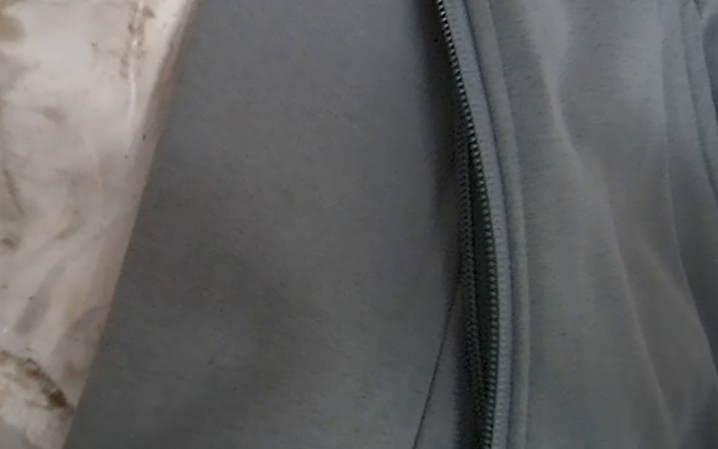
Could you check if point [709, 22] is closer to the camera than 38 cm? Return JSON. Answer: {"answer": true}
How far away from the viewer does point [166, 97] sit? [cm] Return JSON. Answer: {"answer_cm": 12.5}
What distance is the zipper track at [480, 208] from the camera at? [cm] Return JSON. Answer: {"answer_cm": 17.4}
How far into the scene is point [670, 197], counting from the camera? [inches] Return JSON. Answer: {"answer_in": 9.9}
